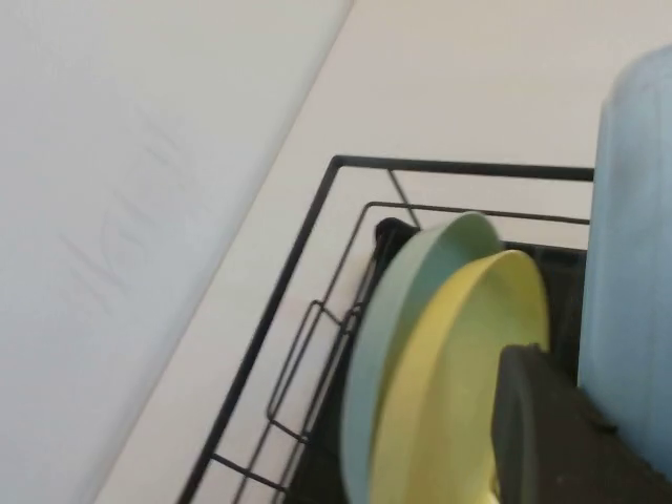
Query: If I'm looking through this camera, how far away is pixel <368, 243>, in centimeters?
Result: 56.4
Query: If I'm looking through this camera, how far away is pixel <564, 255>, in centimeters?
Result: 45.6
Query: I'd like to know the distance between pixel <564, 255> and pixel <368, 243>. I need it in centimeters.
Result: 17.2
